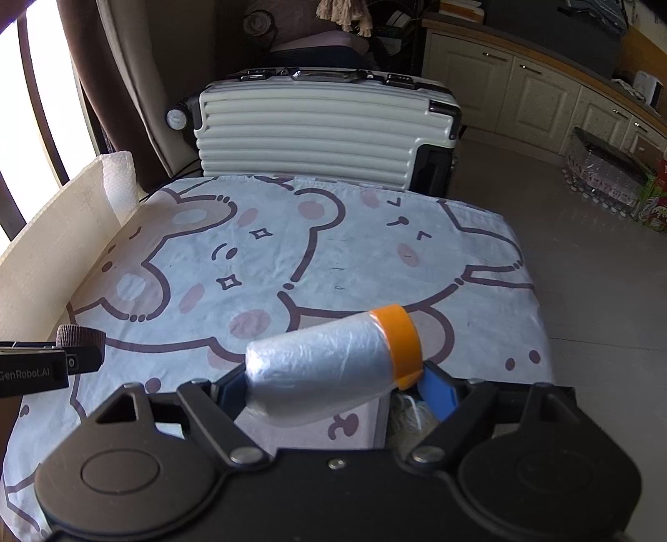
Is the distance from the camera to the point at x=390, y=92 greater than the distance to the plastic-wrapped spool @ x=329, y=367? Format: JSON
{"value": true}
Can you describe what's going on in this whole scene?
A black gripper reaches over a table covered with a cartoon animal-print cloth, with a whitish plastic-looking roll with an orange end between its jaws. Behind the table stands a ridged suitcase, with a curtained window to the left. Pale cabinets with a countertop line the back right of the room, above a shiny tiled floor.
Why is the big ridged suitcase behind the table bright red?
It's actually white or silvery, with black trim.
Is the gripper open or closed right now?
It's partly open, with its jaws apart around a roll-shaped object.
